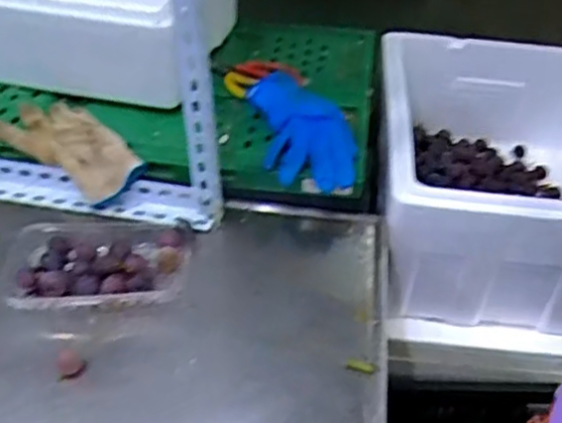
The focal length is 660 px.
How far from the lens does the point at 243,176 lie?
0.78 meters

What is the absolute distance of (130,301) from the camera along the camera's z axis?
0.66m

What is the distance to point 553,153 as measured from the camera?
101.9cm

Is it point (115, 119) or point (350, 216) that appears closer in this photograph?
point (350, 216)

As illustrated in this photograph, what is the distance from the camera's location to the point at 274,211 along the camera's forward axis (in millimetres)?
777

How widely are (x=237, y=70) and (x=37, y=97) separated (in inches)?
10.36

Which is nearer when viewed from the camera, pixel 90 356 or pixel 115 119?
pixel 90 356

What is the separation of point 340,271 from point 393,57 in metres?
0.39

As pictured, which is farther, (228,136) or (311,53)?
(311,53)

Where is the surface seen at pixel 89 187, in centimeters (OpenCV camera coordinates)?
(-22.0, -2.8, 77.3)

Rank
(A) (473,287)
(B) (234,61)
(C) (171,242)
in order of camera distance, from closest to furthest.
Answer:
(C) (171,242)
(A) (473,287)
(B) (234,61)

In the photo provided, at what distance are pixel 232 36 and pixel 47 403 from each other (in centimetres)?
58.5

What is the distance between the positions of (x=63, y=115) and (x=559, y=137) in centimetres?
71.0

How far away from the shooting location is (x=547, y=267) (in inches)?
30.02

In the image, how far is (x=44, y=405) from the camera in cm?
59.2

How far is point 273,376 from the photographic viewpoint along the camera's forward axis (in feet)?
2.00

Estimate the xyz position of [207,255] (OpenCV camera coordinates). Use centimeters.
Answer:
(-7.9, 4.8, 71.8)

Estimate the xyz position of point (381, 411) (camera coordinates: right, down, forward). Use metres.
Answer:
(0.089, 0.178, 0.580)

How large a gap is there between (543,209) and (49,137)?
22.21 inches

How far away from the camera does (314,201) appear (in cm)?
76.3

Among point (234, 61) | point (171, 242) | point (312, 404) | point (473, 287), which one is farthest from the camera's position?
point (234, 61)

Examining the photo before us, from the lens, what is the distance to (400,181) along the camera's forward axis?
0.73 metres

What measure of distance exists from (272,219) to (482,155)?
41.4cm
